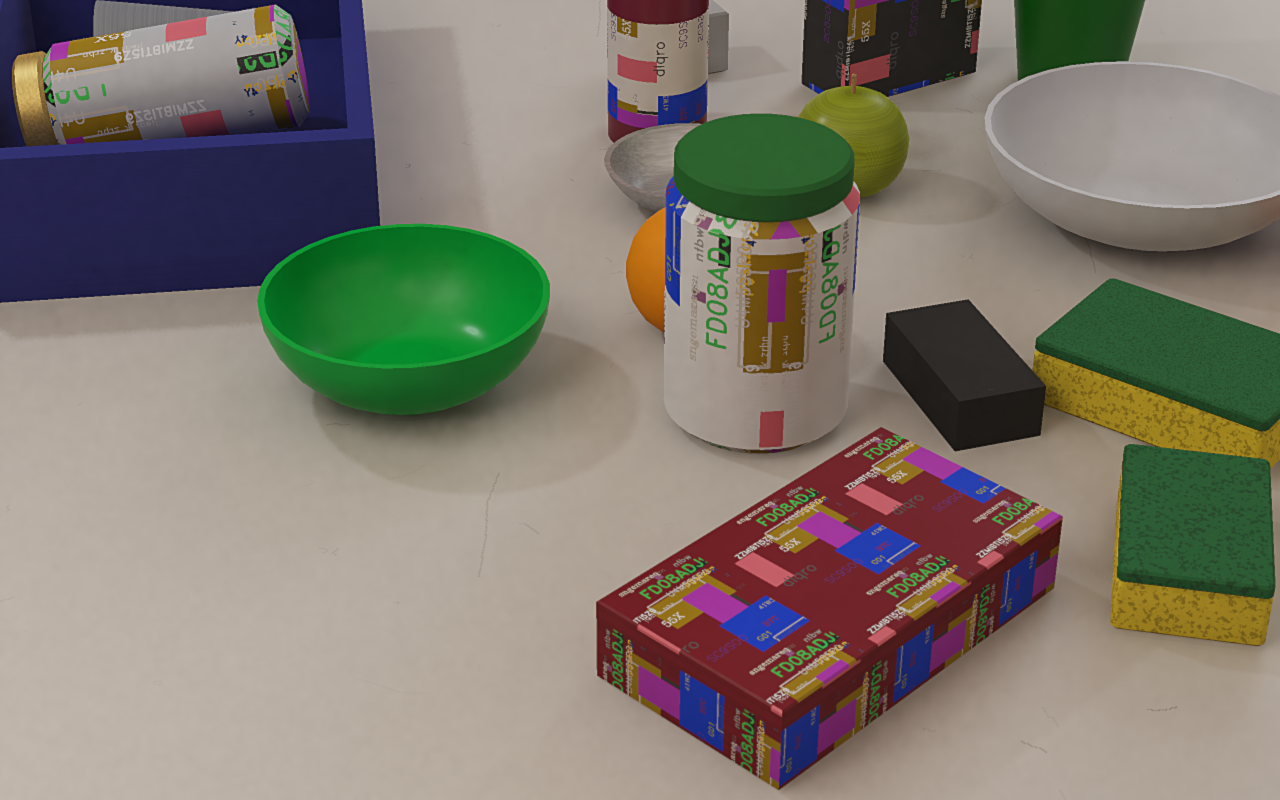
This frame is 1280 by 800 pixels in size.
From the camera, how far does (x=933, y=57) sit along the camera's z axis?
1.29 m

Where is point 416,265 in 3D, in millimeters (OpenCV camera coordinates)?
(-104, -63, 1068)

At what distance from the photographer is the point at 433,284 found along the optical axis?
106.7 centimetres

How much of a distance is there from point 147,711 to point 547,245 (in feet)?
1.25

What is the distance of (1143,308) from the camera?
102.5 centimetres

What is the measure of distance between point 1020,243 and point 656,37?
21.7 cm

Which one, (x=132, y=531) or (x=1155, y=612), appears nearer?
(x=1155, y=612)

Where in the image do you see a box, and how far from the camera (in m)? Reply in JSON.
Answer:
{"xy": [826, 603], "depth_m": 0.835}

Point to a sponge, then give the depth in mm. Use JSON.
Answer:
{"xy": [1193, 545], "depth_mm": 878}

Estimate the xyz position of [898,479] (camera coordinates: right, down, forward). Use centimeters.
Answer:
(10.2, 3.1, 90.3)

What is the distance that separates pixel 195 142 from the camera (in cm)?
106.8

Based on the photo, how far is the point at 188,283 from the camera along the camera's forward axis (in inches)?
43.29

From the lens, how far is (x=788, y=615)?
82.9cm

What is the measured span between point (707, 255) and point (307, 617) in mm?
217

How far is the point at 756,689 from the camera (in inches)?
31.26

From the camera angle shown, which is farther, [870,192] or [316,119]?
[316,119]

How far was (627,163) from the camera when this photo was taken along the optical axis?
118.8 centimetres

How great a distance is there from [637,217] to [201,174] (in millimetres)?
225

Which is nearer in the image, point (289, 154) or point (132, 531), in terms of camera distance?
point (132, 531)
